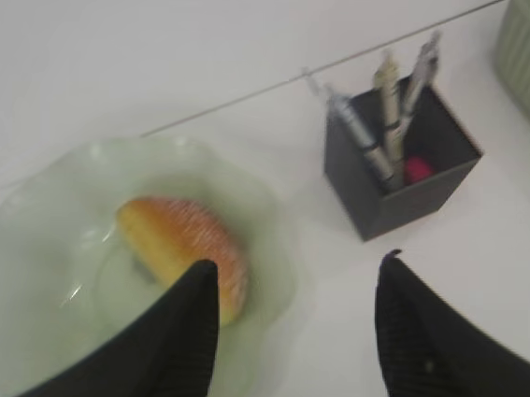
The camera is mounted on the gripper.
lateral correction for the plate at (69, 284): left
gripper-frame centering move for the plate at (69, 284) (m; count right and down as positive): -0.171, 0.135
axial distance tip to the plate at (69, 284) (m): 0.197
